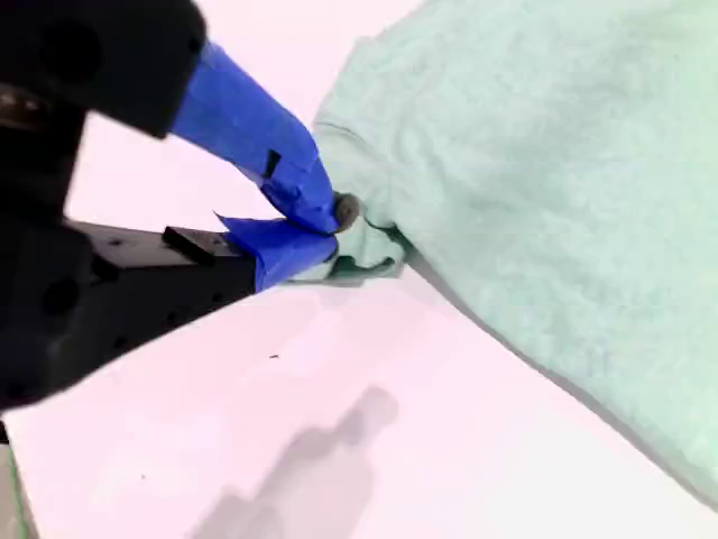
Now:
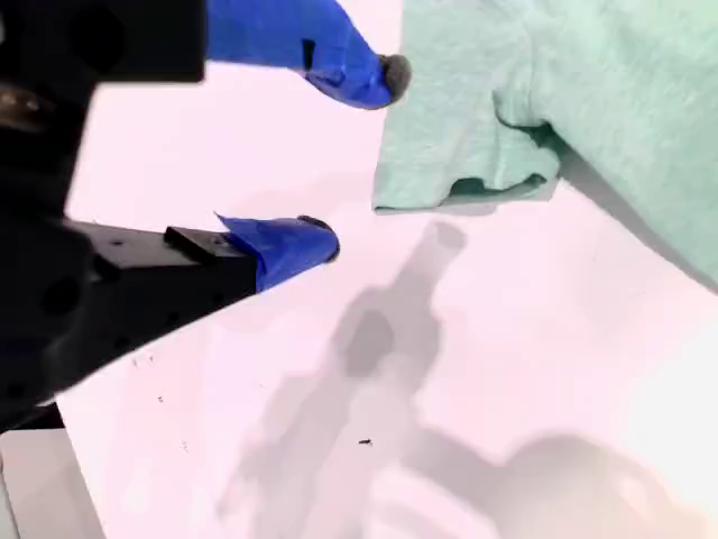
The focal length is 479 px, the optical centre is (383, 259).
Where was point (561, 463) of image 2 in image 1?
[388, 364]
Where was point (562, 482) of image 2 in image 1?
[387, 375]
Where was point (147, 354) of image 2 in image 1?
hidden
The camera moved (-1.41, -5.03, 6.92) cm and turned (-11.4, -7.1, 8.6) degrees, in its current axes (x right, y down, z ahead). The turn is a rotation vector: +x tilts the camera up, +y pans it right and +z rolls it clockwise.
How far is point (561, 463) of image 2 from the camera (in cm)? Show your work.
Same point in image 1: (388, 364)
Lens distortion: too large to triangulate
Estimated depth ≈ 12.0 cm
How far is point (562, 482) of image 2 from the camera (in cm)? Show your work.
Same point in image 1: (387, 375)
Lens distortion: too large to triangulate
Estimated depth ≈ 11.9 cm
